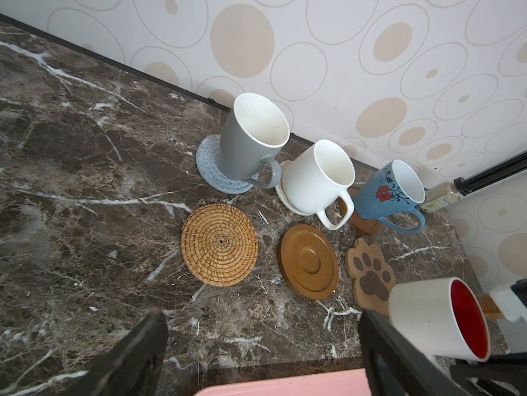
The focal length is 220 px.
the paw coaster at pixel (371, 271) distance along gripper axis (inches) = 9.4
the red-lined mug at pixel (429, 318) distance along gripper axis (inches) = 4.5
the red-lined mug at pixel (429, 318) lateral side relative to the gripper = right
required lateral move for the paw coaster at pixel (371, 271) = right
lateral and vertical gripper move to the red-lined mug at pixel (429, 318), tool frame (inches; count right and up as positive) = [8.0, -6.1]
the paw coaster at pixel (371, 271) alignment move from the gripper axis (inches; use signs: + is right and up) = [7.8, -7.9]
